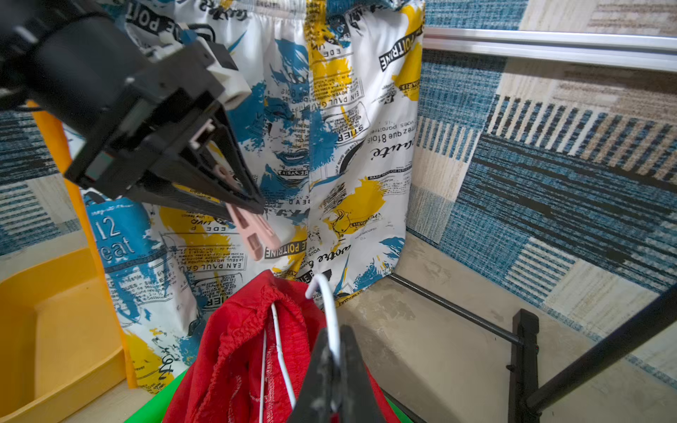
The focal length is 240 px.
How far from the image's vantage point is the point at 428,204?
0.562 meters

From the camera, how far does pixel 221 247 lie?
358mm

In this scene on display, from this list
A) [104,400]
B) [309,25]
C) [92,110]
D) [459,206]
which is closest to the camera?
[92,110]

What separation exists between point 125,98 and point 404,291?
456 millimetres

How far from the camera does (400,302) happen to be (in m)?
0.435

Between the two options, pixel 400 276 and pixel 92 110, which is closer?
pixel 92 110

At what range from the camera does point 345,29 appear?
0.289 metres

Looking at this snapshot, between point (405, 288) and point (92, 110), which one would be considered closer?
point (92, 110)

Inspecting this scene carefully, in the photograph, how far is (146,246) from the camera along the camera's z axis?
9.46 inches

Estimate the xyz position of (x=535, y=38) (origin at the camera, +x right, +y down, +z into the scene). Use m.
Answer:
(0.273, -0.216, 0.322)

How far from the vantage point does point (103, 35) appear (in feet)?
0.427

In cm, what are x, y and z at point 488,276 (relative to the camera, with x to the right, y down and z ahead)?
(33.3, 13.5, 51.2)

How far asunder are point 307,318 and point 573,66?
0.474 meters

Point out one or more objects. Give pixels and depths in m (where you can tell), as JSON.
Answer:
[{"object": "white hanger", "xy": [332, 304]}, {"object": "pale pink clothespin", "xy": [254, 233], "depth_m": 0.204}, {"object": "printed shorts", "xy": [329, 128], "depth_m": 0.339}]

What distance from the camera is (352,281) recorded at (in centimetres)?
45.6

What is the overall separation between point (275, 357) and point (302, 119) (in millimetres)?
270

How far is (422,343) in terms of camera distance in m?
0.378

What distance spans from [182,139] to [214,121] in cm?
3.4
